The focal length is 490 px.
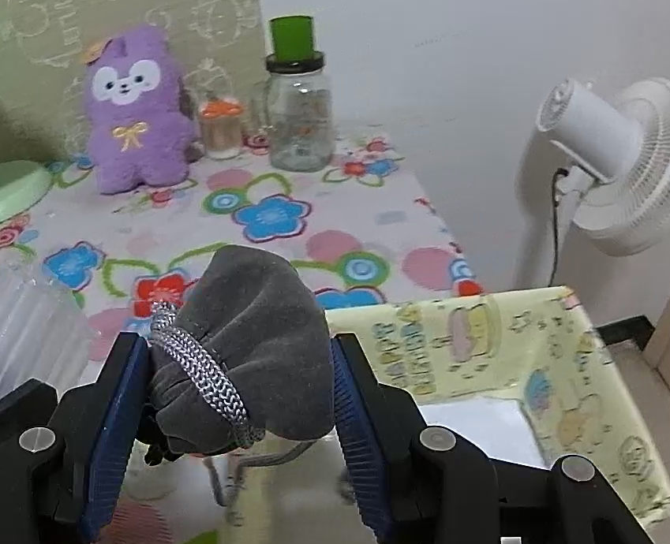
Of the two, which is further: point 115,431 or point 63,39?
point 63,39

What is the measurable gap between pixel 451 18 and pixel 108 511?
2.431 feet

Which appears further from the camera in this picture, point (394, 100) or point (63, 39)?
point (394, 100)

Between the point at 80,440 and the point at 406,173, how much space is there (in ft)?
1.821

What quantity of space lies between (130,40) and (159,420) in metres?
0.605

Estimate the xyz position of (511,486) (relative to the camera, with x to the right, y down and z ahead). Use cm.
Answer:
(3.3, 3.9, 7.8)

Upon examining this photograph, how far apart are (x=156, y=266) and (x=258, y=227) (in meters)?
0.114

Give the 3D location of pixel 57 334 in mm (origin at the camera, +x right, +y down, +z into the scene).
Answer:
(-82, 21, 128)

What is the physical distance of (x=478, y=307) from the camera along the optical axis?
0.267 meters

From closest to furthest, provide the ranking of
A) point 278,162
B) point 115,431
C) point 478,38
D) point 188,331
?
point 115,431
point 188,331
point 278,162
point 478,38

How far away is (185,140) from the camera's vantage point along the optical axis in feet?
1.879

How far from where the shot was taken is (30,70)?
564 mm

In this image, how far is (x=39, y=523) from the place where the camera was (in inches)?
2.25

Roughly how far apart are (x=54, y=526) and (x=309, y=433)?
0.064 meters

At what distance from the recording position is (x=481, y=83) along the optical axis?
2.354ft

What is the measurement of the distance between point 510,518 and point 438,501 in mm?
16

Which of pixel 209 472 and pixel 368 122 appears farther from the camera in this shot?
pixel 368 122

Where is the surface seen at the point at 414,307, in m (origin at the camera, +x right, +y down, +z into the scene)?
(0.044, 0.020, 0.264)

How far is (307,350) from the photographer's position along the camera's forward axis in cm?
11.4

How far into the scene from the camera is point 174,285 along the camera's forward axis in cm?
42.8

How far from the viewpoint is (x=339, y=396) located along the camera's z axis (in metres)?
0.109

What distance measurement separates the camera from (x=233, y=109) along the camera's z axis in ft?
1.860

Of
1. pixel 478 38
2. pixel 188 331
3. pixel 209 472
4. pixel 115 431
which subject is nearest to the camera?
pixel 115 431
